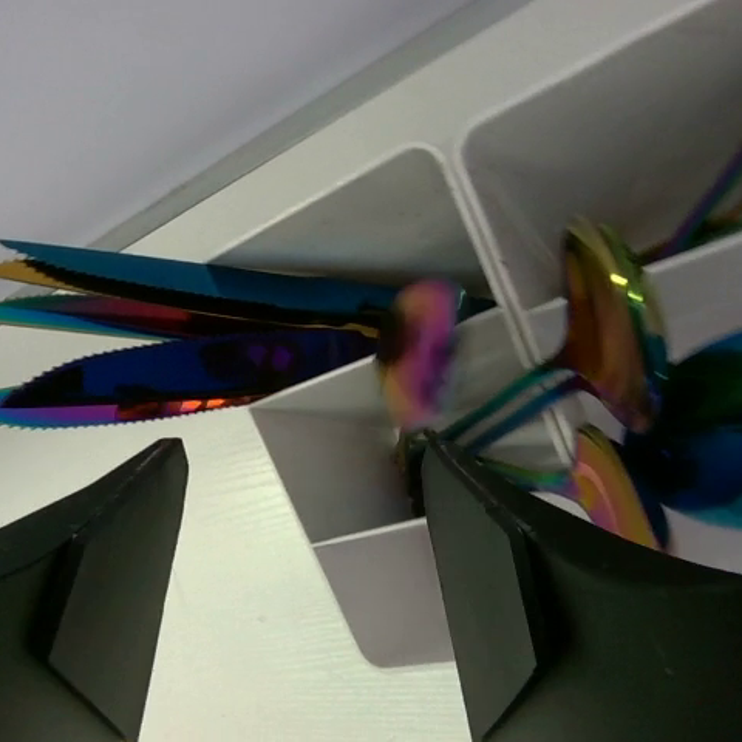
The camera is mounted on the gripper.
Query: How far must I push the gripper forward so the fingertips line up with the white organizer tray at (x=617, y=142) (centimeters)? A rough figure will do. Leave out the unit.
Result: 8
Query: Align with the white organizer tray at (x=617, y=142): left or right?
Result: right
